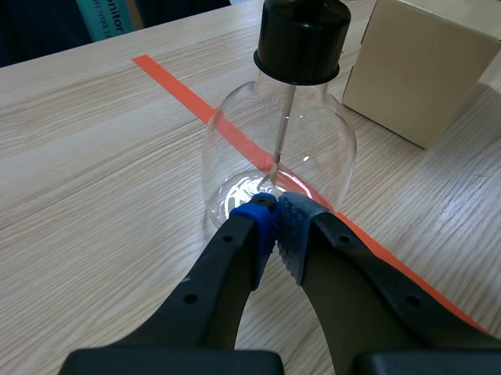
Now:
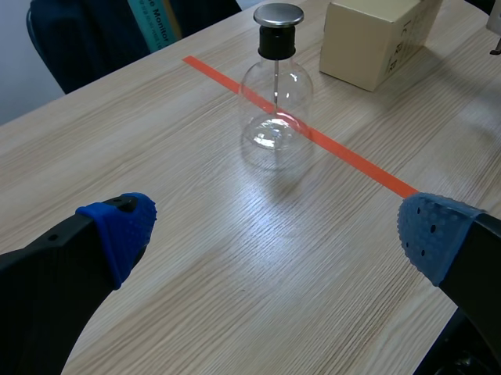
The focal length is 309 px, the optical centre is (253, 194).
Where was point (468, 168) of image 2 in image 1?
out of view
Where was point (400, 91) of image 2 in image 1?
[469, 153]
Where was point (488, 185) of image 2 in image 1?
out of view
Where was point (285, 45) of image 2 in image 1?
[321, 55]
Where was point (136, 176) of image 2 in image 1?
out of view
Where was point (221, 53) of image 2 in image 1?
[194, 57]
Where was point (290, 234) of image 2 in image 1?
out of view
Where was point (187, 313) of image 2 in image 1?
out of view
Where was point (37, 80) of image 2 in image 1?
out of view
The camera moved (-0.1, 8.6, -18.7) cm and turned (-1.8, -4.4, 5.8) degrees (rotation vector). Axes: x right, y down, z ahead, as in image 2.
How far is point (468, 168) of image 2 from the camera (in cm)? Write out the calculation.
Match in image 1: out of view, so can't triangulate
Depth by eye: about 36.0 cm
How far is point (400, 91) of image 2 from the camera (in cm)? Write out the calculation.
Match in image 1: (469, 153)
Lens distortion: small
Without the rotation = (469, 153) rotated by (1.8, 4.4, -5.8) degrees = (502, 116)
Parallax in x = 502 - 400 = 102 px
Pixels from centre = 502 - 253 = 249 px
Depth = (focal length * move right - pixels from centre * move ahead) / parallax = (309 * (-0.1) - 249 * (-18.7)) / 102 = (-30.9 - (-4656.3)) / 102 = 4625.4 / 102 = 45.3 cm
